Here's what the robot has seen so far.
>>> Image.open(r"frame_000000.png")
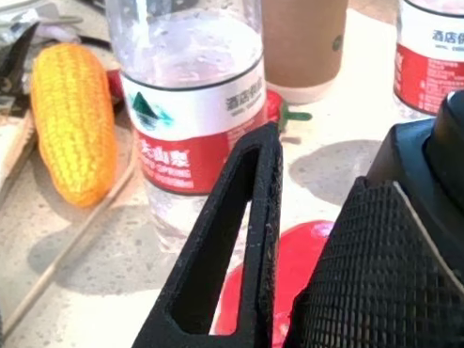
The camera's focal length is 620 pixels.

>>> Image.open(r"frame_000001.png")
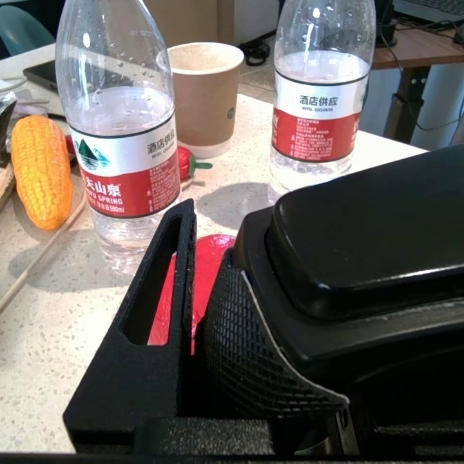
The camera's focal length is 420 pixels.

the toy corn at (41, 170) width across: 2 inches
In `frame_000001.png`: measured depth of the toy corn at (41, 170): 13 inches
